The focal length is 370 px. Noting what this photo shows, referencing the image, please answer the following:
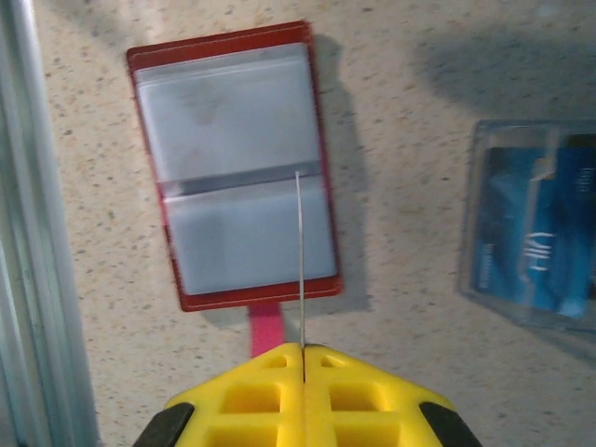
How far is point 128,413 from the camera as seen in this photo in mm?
262

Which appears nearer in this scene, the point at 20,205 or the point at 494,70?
the point at 494,70

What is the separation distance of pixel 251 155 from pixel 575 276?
18.1 centimetres

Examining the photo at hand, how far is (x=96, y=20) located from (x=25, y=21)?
0.041 meters

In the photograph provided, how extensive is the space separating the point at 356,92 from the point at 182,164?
0.107 m

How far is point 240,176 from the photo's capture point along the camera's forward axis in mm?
210

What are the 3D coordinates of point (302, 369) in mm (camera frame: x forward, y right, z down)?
(75, 1, 29)

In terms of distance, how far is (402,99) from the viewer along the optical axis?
20.6 centimetres

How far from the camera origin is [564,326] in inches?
7.47

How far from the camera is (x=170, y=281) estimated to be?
0.237 m

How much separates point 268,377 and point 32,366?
26.7cm

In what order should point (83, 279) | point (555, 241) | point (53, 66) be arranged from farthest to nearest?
point (83, 279) > point (53, 66) > point (555, 241)

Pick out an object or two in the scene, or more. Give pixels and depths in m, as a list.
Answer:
- thin card (301,252): 0.215 m
- blue card (535,246): 0.193 m

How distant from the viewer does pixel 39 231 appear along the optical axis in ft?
0.757

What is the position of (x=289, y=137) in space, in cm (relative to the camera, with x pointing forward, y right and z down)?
(20.5, -0.6, -5.0)

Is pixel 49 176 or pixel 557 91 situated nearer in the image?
pixel 557 91

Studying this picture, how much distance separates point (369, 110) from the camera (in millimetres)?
208

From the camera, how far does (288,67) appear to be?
0.197 m
